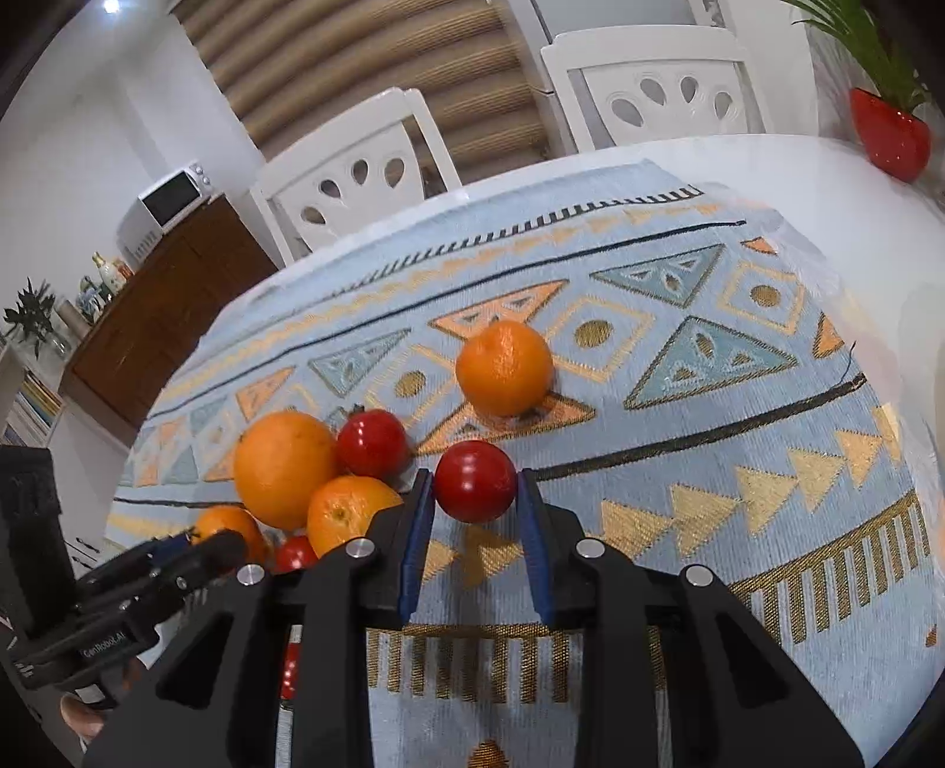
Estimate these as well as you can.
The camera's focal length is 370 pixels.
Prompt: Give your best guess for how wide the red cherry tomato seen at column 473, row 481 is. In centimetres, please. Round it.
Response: 3 cm wide.

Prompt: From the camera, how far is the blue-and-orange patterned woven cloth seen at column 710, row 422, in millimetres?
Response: That's 123 mm.

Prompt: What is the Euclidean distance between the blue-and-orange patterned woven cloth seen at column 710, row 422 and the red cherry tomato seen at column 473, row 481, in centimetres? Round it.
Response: Approximately 10 cm.

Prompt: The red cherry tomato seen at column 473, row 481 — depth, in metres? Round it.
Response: The red cherry tomato seen at column 473, row 481 sits about 0.11 m away.

